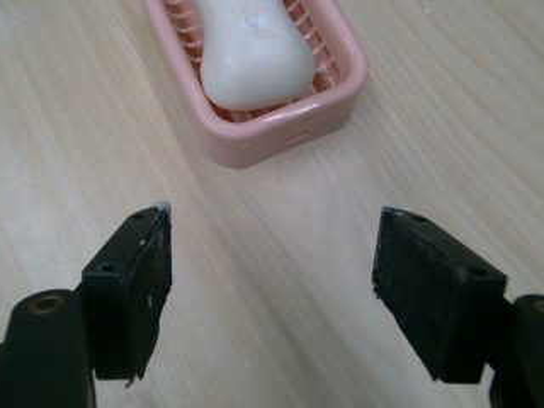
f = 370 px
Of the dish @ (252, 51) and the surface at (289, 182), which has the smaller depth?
the dish @ (252, 51)
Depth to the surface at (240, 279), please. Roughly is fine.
7 inches
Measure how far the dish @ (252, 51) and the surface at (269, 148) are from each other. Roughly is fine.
2 inches
